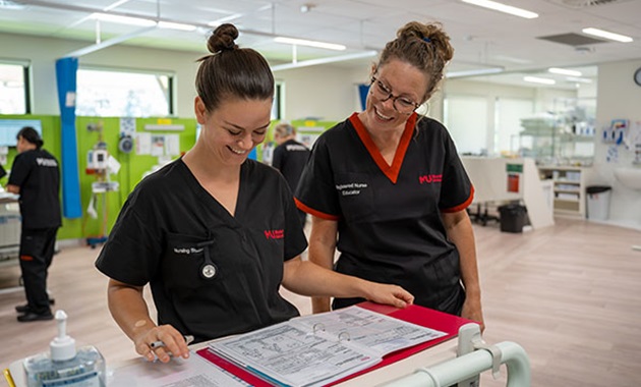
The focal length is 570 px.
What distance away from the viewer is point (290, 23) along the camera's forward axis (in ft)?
22.9

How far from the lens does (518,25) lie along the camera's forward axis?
6867 mm

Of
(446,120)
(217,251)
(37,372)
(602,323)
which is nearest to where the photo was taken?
(37,372)

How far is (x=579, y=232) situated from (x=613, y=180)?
6.22ft

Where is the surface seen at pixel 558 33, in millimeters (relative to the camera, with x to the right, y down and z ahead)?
(3028, -2042, 7242)

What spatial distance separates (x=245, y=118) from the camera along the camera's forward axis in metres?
1.20

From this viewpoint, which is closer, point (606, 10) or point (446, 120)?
point (606, 10)

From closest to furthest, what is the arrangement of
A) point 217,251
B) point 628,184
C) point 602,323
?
point 217,251 → point 602,323 → point 628,184

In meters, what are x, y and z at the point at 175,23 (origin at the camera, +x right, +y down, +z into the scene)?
(-1.43, -1.67, 5.60)

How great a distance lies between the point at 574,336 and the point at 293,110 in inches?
291

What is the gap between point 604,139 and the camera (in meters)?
9.48

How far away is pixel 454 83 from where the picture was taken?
12.2 m

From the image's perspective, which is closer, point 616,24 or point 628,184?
point 616,24

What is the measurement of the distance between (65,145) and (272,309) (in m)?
6.54

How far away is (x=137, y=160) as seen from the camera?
7.66 meters

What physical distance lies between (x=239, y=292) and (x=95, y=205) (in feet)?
22.0

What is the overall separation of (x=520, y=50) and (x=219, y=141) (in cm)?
849

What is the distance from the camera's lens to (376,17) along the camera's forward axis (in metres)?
6.60

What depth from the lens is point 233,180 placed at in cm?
132

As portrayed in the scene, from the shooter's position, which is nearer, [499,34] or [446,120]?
[499,34]

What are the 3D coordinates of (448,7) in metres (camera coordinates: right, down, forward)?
(1.34, -1.96, 5.98)

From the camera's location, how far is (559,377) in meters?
3.20

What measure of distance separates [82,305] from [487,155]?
9213 mm
